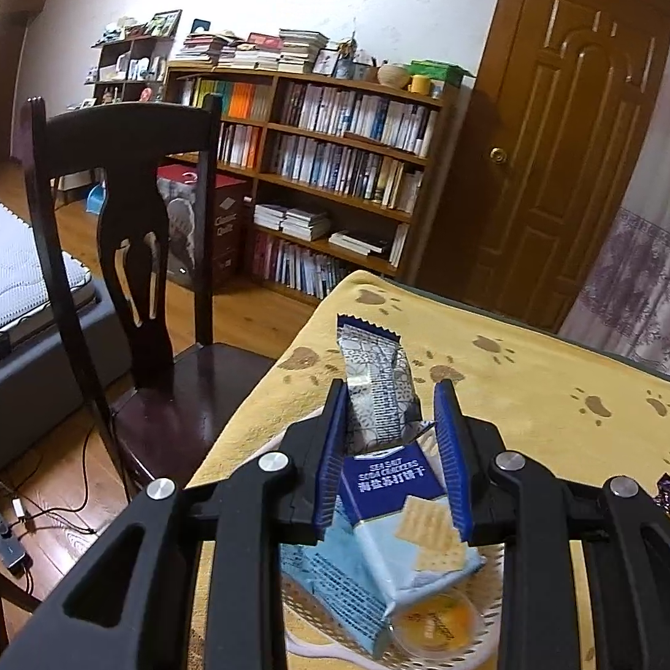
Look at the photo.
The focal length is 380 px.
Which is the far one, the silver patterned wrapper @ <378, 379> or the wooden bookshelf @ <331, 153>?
wooden bookshelf
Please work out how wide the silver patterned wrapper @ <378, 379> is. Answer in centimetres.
2.0
